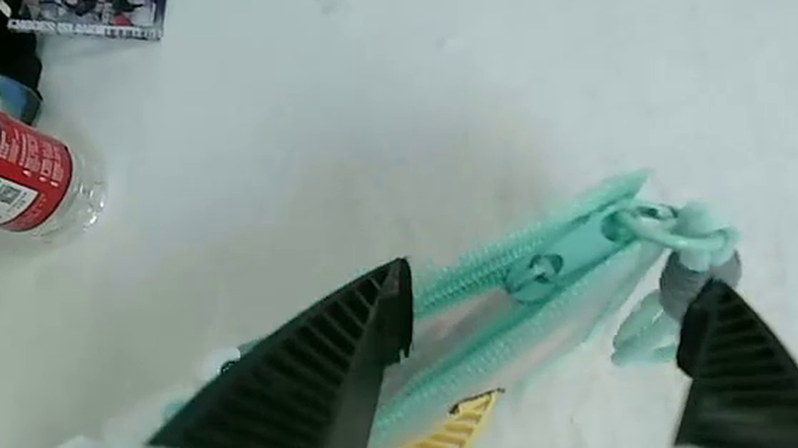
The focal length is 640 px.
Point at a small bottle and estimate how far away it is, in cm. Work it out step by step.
Position in the image: (39, 185)
Edge pixels: (22, 230), (45, 133)
Size in pixels = √((45 - 22)² + (230 - 133)²) = 100 px
Actual size ≈ 5.9 cm
Depth = focal length · actual size / size in pixels = 640 · 5.9 / 100 = 37.8 cm
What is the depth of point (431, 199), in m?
0.372
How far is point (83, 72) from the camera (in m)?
0.464
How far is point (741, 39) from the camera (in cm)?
35.9
